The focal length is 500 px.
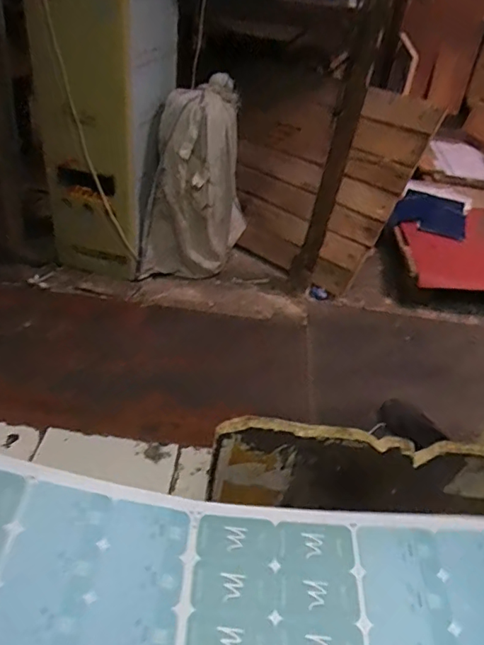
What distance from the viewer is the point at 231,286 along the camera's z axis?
1690mm

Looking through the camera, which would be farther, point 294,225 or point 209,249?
point 294,225

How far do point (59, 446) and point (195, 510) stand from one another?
59.7cm

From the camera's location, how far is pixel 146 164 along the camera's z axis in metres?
1.458

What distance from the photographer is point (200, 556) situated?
0.593 meters

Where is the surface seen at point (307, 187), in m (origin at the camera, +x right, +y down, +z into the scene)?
(0.253, -0.524, 1.950)

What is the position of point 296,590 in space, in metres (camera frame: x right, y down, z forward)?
(0.063, 0.307, 0.576)

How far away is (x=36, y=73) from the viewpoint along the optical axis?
135.9cm

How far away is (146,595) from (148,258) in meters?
1.223

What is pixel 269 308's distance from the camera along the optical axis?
1.592 m

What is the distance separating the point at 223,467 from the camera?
0.685m

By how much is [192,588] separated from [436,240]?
1693 mm

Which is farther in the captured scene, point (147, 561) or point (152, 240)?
point (152, 240)

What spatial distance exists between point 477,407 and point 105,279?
3.873 feet

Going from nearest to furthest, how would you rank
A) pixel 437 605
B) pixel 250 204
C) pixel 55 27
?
pixel 437 605
pixel 55 27
pixel 250 204

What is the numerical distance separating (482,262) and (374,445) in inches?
56.92

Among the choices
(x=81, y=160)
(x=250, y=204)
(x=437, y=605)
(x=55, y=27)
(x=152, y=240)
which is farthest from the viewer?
(x=250, y=204)

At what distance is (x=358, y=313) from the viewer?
1655 mm

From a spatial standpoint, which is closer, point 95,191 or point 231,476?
point 231,476

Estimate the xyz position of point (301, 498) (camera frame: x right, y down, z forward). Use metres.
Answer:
(0.083, 0.243, 0.698)

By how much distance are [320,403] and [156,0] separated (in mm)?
1082

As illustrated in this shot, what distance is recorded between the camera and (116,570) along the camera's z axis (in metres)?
0.562

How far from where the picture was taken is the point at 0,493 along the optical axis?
565 mm
